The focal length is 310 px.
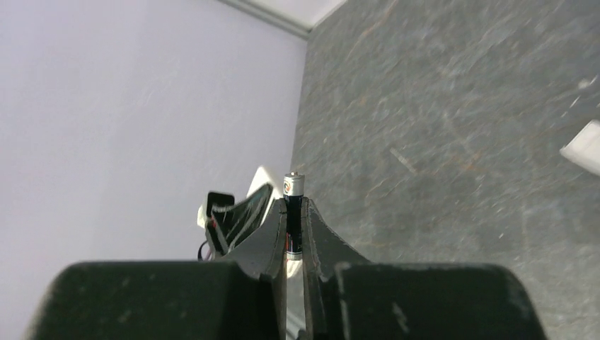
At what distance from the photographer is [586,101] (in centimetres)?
28.4

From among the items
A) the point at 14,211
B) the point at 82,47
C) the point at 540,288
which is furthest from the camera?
the point at 82,47

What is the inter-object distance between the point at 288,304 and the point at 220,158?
0.377m

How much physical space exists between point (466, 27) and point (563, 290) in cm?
33.1

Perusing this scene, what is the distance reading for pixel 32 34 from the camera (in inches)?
23.20

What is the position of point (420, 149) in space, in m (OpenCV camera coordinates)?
(0.177, -0.030, 0.441)

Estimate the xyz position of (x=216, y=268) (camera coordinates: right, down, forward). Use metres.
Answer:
(-0.009, 0.011, 0.034)

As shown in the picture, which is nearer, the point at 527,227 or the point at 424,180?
the point at 527,227

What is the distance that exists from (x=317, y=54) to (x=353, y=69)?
18.6cm

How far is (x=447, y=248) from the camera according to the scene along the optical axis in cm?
37.6

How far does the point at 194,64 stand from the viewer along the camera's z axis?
2.422 ft

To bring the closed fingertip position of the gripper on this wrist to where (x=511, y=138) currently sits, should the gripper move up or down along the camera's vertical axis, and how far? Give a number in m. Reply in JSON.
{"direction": "up", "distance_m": 0.053}

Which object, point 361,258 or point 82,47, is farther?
point 82,47

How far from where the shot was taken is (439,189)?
402mm

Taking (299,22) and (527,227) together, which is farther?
(299,22)

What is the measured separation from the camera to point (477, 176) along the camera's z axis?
361mm

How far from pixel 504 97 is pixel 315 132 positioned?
40.9cm

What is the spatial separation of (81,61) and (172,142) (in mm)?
238

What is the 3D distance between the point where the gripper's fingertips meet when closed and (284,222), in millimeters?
40

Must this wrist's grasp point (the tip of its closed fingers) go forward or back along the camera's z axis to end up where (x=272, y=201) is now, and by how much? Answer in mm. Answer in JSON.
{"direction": "forward", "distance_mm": 166}

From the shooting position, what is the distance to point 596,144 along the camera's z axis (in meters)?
0.270

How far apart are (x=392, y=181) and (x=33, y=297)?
69.1cm

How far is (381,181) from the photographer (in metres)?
0.497

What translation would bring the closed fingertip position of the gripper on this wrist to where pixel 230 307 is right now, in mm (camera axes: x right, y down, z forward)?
(-7, -1, -113)

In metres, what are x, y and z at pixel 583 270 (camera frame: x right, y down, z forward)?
(0.248, 0.088, 0.265)

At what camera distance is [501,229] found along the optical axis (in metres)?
0.327

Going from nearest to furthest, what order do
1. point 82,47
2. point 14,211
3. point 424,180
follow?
point 424,180
point 14,211
point 82,47
